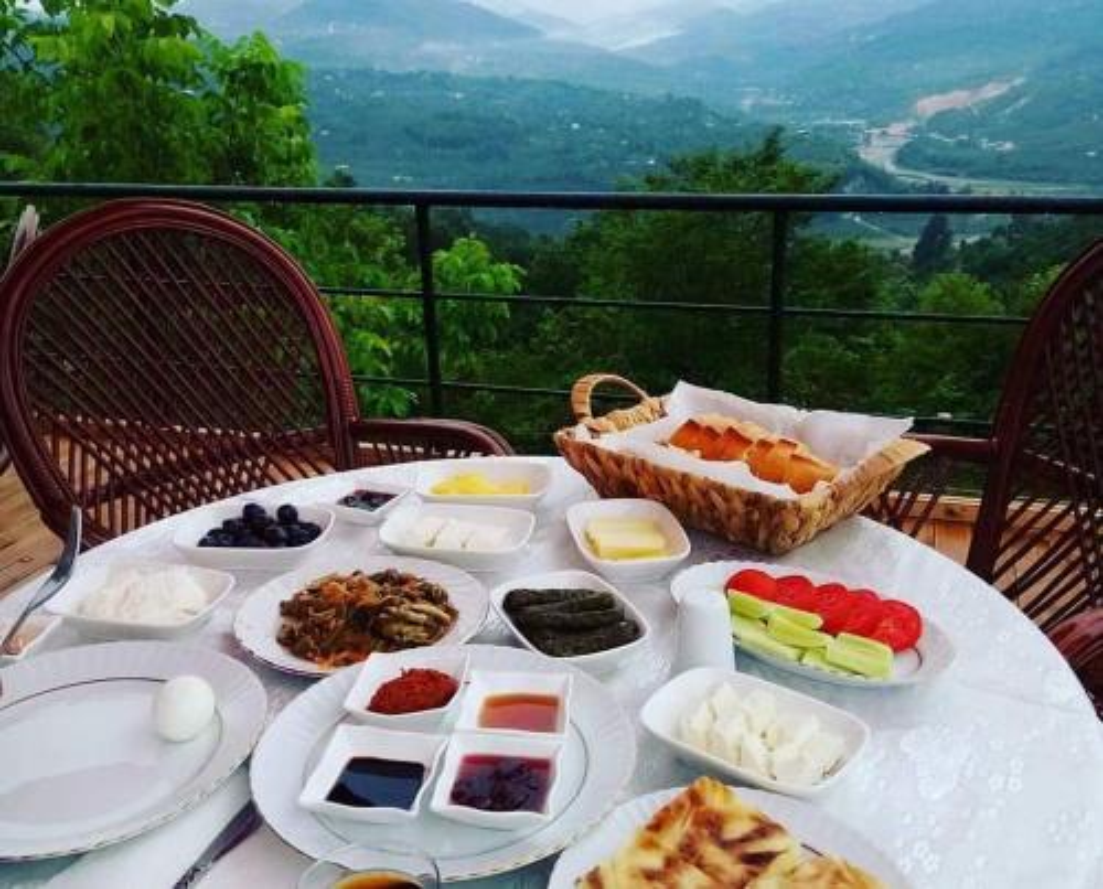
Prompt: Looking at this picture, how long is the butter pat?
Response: 6.7 cm

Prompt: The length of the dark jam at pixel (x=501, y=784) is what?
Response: 6.2 cm

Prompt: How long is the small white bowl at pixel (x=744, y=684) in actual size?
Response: 15.3 cm

